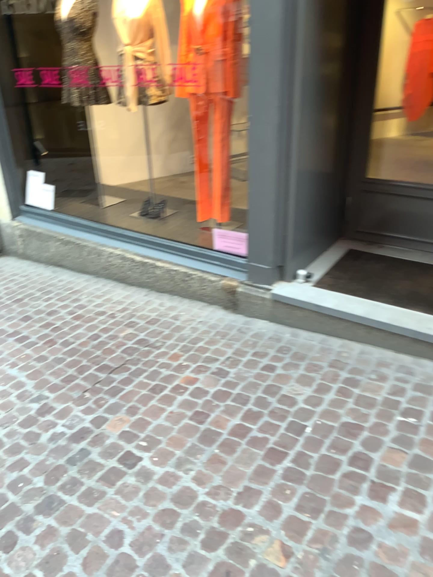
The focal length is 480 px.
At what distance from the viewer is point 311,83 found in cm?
275

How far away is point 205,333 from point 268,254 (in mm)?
632

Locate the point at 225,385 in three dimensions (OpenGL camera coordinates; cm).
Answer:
(5, -54, -251)

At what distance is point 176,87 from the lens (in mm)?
3064

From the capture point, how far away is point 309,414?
2.25 m

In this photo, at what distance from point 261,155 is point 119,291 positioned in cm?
164

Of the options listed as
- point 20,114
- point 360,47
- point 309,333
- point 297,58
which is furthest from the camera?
point 20,114

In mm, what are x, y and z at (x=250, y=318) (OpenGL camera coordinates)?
(225, -230, -3086)

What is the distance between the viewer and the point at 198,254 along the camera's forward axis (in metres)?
3.36

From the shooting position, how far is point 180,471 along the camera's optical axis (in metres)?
2.01

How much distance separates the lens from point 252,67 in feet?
8.25

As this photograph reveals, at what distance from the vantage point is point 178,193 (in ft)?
16.2

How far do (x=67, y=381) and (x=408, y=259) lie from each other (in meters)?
2.35

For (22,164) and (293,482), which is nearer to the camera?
(293,482)

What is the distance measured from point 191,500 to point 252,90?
6.65 feet

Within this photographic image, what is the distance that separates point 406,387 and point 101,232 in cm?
263

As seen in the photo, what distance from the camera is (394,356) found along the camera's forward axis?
2.58 m

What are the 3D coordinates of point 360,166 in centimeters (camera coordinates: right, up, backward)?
(106, 84, -346)

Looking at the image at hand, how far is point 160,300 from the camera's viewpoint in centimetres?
349

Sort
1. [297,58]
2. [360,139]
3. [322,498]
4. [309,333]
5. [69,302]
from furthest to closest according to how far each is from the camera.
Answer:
[69,302] > [360,139] > [309,333] > [297,58] > [322,498]

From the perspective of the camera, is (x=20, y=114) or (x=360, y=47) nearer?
(x=360, y=47)

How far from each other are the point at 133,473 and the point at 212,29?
2689 mm
